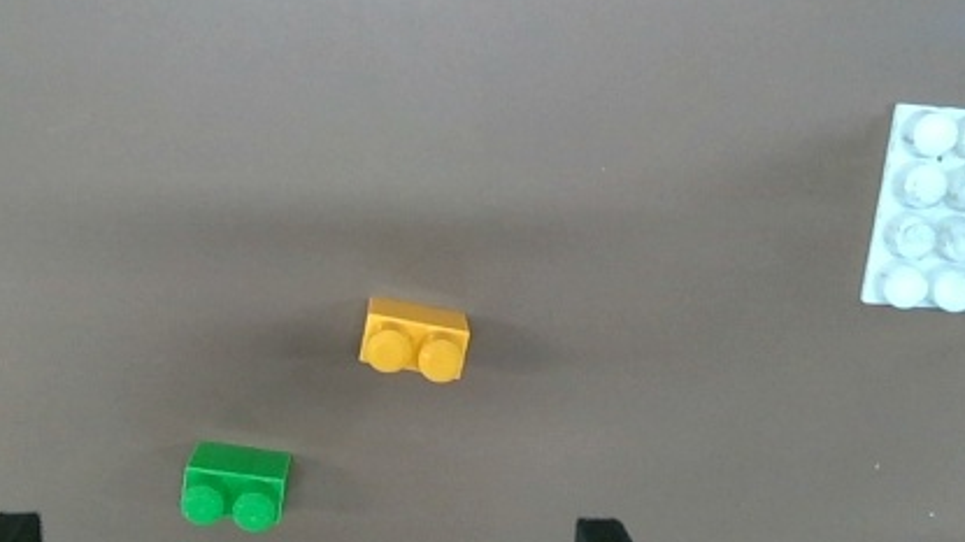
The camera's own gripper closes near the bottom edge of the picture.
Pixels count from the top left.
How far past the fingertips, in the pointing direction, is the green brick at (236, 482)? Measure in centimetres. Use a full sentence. The along-axis distance from the fingertips to the green brick at (236, 482) works out to 37.9 cm.
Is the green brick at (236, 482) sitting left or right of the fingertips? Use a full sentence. Relative to the end effector, the green brick at (236, 482) falls on the left.
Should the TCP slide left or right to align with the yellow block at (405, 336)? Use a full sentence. To grasp the yellow block at (405, 336), the jaws have to slide right.
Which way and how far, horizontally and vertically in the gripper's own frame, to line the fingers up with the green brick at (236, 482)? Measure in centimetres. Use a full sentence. It's 7.3 cm left and 14.8 cm down in the gripper's frame.
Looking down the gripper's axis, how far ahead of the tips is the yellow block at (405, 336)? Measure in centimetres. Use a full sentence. In the gripper's forward direction, the gap from the tips to the yellow block at (405, 336) measures 36.7 cm.
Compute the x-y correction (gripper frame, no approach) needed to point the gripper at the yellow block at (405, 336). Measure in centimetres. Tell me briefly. It's 3.1 cm right and 5.3 cm down.
